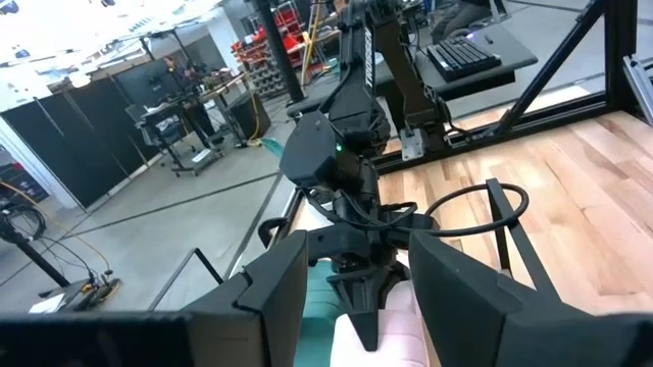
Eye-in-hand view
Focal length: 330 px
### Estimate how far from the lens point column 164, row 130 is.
4585 mm

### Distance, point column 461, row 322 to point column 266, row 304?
43 mm

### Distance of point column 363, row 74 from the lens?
366 mm

